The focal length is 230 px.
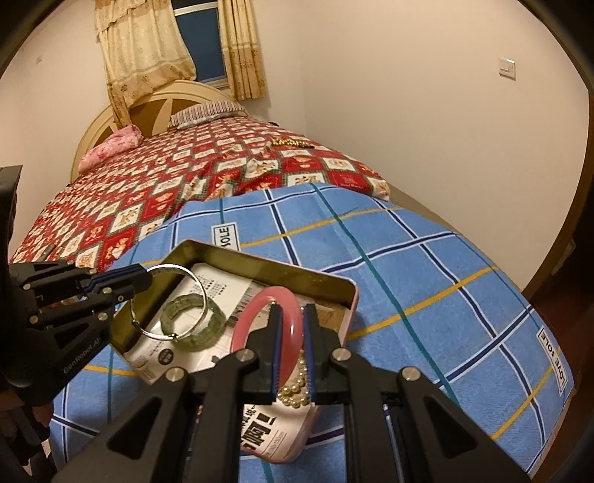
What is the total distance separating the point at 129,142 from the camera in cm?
129.7

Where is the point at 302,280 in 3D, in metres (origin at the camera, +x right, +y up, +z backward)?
(0.012, -0.024, -0.206)

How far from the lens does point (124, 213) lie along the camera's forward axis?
0.419m

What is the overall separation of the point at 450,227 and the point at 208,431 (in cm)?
137.0

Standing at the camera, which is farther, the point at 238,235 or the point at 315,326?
the point at 238,235

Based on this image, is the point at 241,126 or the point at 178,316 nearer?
the point at 178,316

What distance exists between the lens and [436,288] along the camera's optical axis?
0.201 m

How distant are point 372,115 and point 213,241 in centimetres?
148.0

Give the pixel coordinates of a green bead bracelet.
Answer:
[215,320]

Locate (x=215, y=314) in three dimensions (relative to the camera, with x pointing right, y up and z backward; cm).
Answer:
(-6.9, -5.7, -20.1)

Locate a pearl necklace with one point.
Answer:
(295, 391)

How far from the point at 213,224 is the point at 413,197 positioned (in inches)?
52.00

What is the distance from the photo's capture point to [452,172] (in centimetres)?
89.4

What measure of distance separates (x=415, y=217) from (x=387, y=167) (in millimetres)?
1284

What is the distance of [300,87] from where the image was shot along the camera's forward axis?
6.237 feet

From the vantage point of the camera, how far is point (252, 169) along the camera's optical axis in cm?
46.7

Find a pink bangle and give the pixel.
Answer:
(260, 301)

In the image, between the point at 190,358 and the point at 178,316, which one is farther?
the point at 178,316

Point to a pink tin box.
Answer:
(350,303)

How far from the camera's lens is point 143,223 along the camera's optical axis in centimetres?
38.6

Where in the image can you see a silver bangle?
[203, 298]

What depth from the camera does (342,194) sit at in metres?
0.339
